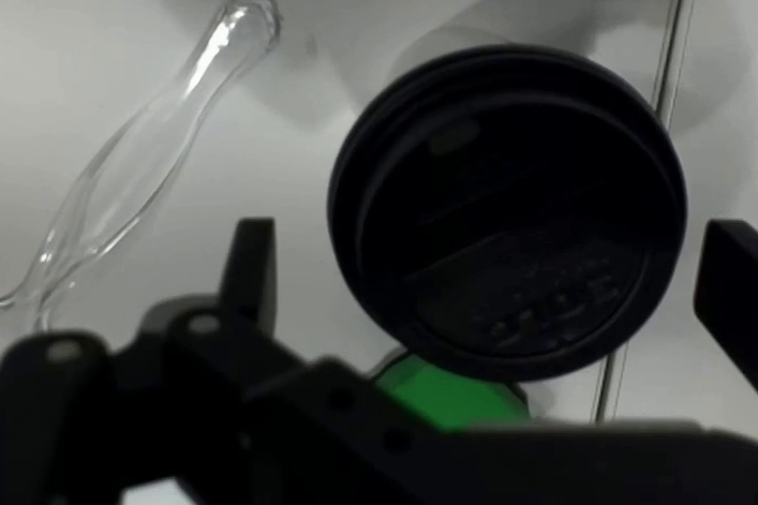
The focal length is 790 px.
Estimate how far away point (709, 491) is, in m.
0.086
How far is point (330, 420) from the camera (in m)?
0.088
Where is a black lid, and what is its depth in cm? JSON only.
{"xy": [508, 212], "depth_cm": 16.3}
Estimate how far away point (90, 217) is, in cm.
28.4
